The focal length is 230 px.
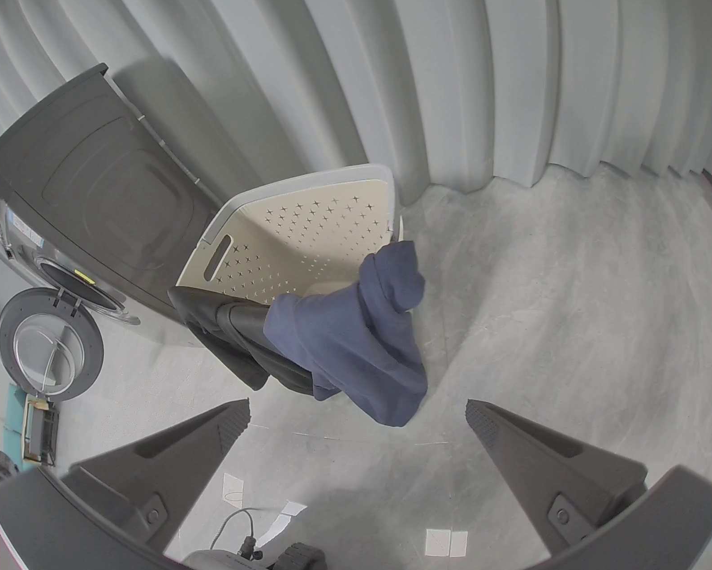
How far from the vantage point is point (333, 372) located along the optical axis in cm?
24.1

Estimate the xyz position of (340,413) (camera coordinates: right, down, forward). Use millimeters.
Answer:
(-35, 295, 494)

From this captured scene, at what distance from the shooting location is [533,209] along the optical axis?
586 millimetres

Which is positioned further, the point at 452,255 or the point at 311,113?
the point at 452,255

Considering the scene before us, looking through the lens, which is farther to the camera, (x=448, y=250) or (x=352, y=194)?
(x=448, y=250)

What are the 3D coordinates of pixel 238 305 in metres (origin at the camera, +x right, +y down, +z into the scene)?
(-0.173, 0.031, 0.321)

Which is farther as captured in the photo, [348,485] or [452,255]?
[452,255]

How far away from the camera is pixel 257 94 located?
496 millimetres

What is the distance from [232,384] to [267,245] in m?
0.44

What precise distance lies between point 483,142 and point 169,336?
3.807 feet

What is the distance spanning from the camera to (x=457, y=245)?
0.62m

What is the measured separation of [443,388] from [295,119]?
75.5 centimetres

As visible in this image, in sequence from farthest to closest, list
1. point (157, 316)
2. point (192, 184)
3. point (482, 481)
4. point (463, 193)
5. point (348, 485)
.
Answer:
point (463, 193)
point (192, 184)
point (157, 316)
point (348, 485)
point (482, 481)

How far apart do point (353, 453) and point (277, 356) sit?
0.30 meters

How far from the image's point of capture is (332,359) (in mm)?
222

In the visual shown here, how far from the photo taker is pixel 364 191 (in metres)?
0.37

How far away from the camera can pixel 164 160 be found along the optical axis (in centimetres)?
47.0

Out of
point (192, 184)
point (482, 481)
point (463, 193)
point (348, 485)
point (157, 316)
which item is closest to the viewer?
point (482, 481)

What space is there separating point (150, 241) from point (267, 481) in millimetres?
657

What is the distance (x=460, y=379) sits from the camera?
0.45 m

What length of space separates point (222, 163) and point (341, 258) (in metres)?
0.53

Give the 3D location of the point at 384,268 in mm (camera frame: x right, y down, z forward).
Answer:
(26, -14, 206)

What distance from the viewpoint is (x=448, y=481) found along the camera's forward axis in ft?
1.15
